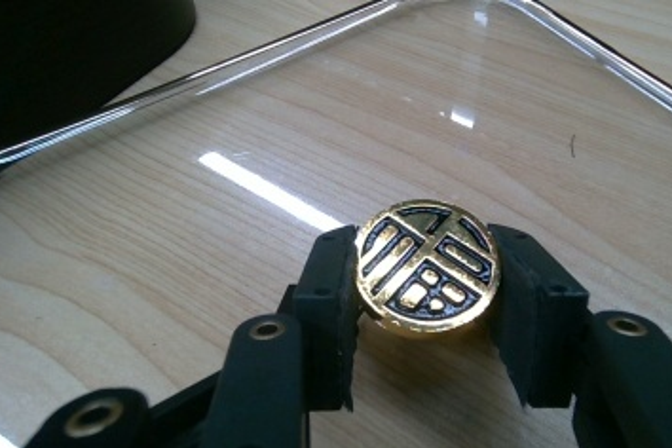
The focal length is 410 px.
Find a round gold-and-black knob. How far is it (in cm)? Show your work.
Pixel: (426, 264)
Opposite edges: (357, 266), (498, 266)
Size in pixels = 498 - 357 = 141 px
Physical size ≈ 2.6 cm
Depth = focal length × physical size / size in pixels = 410 × 2.6 / 141 = 7.6 cm
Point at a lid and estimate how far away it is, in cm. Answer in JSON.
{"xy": [572, 133], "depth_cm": 14.8}
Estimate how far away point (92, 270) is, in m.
0.125
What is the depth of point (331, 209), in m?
0.134
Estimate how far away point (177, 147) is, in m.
0.152
